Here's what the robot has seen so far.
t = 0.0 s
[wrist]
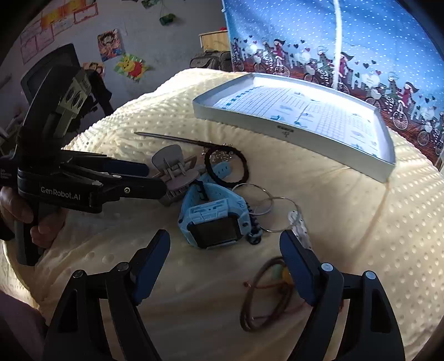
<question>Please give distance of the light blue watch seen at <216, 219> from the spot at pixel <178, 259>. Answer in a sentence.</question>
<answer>They're about 5.3 cm apart.</answer>
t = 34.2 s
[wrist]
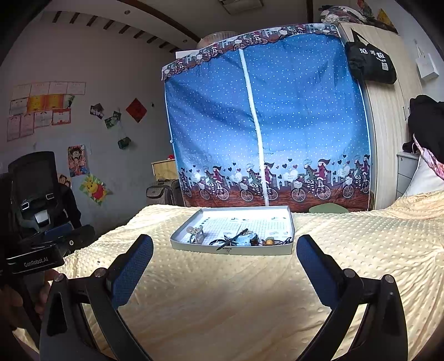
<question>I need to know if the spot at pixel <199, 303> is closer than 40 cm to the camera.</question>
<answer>yes</answer>
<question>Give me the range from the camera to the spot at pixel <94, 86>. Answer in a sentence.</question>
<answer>The spot at pixel <94, 86> sits about 155.8 cm away.</answer>
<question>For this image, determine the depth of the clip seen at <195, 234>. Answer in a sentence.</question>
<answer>The clip seen at <195, 234> sits about 48.4 cm away.</answer>
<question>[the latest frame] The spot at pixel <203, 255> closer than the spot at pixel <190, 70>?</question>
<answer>yes</answer>
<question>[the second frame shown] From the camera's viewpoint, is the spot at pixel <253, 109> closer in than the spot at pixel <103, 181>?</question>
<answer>yes</answer>
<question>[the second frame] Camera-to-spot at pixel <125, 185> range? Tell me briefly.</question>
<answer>219.1 cm or so.</answer>
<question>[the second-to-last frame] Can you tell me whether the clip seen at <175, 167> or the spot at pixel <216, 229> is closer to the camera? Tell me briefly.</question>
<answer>The spot at pixel <216, 229>, I think.</answer>
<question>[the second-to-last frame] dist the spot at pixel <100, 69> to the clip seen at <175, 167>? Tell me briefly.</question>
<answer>Roughly 207.3 cm.</answer>
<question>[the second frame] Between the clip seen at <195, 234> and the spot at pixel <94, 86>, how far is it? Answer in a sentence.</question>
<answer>I'd say 257.7 cm.</answer>
